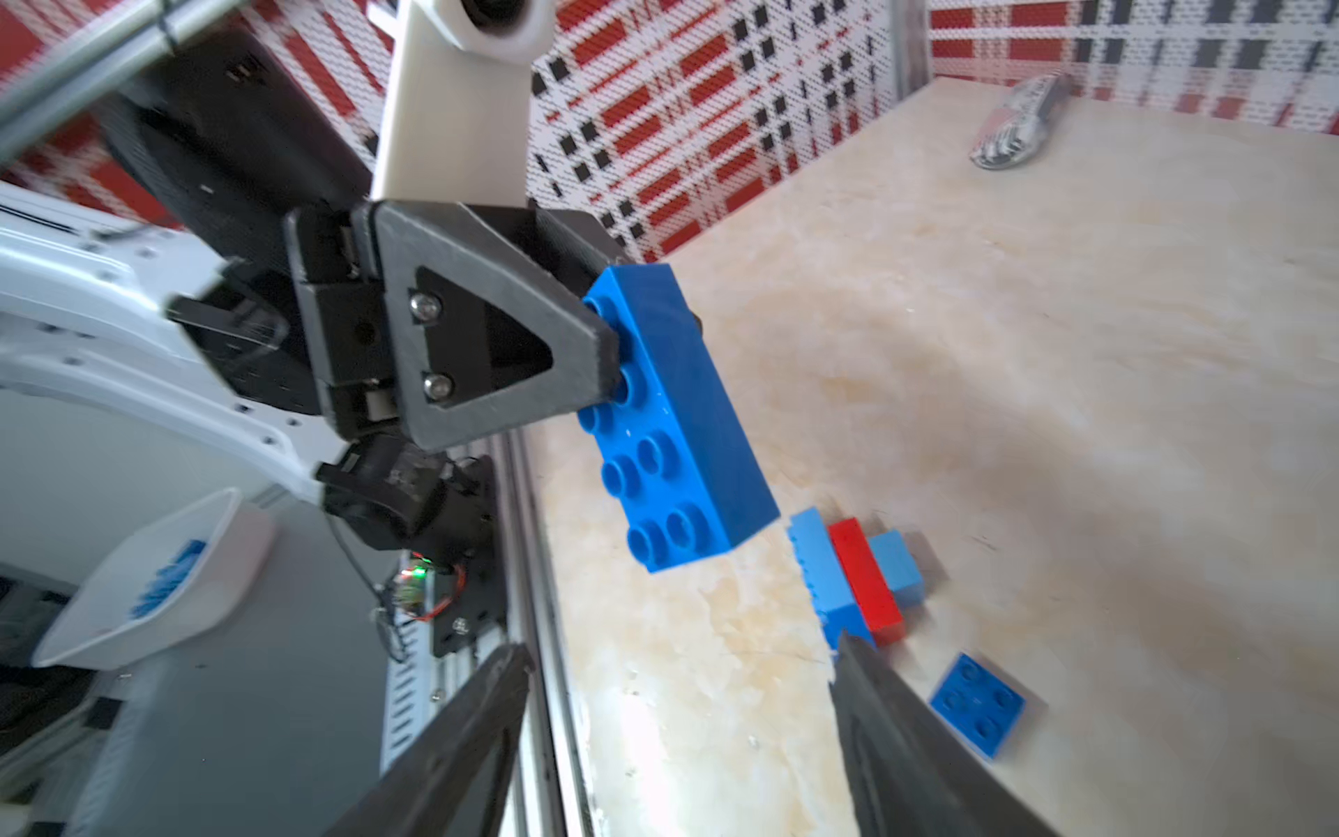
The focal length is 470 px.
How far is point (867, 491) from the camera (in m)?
0.343
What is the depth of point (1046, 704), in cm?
23.8
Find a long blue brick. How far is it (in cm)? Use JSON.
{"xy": [674, 420], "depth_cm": 9.8}
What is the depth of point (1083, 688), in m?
0.235
